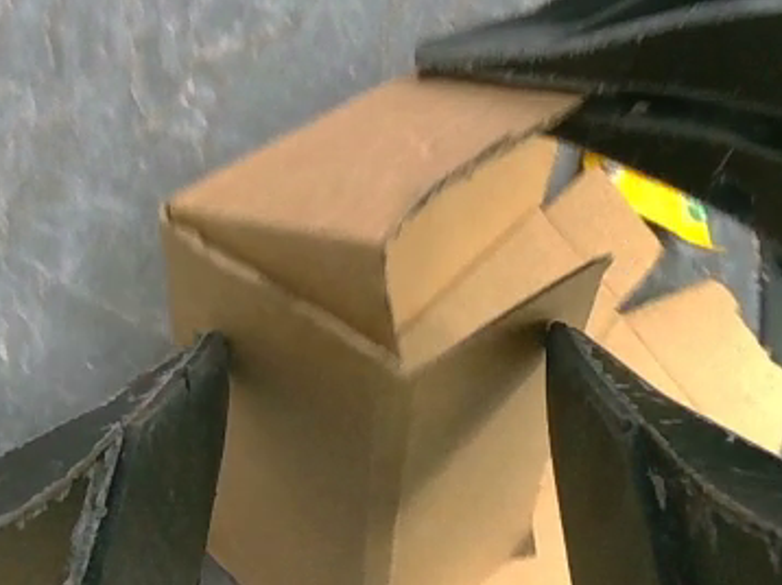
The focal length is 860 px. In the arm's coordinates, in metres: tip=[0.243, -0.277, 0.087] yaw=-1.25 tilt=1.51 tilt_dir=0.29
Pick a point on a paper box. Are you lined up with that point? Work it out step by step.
Paper box: pixel (381, 267)
Spot straight below the gripper: (223, 499)
Offset right in the picture ≈ -0.016 m (measured parallel to the ground, though from here the point appears right of the landing spot)
Offset up in the picture ≈ -0.003 m
Picture right, in the arm's axes = (cos(yaw), sin(yaw)) = (cos(-1.25), sin(-1.25)) = (0.315, -0.949)
Picture up, in the arm's axes = (-sin(yaw), cos(yaw)) = (0.949, 0.315)
Move = offset right · picture right + offset up · picture up = -0.016 · (0.315, -0.949) + (-0.003) · (0.949, 0.315) = (-0.008, 0.014) m
Target = tip + move = (0.243, -0.277) + (-0.008, 0.014) = (0.235, -0.263) m
Distance to move = √((-0.008)² + 0.014²) = 0.016 m
Lined up (within 0.02 m)? 0.016 < 0.02, so yes
